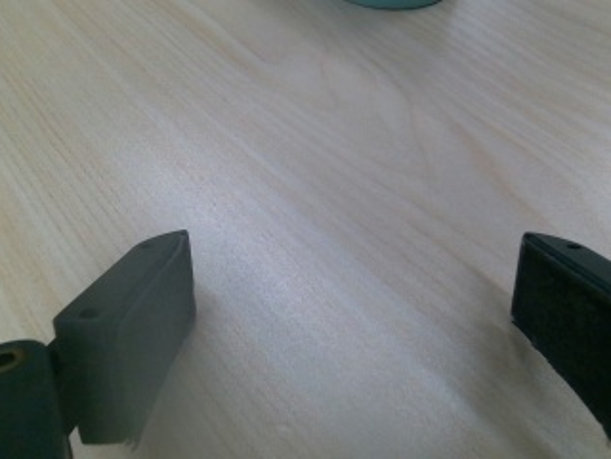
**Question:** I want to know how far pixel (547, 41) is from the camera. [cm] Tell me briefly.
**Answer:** 15.9 cm, roughly.

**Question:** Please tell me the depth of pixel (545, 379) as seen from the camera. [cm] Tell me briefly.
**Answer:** Approximately 9.6 cm.

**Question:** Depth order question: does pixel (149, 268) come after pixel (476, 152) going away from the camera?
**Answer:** no

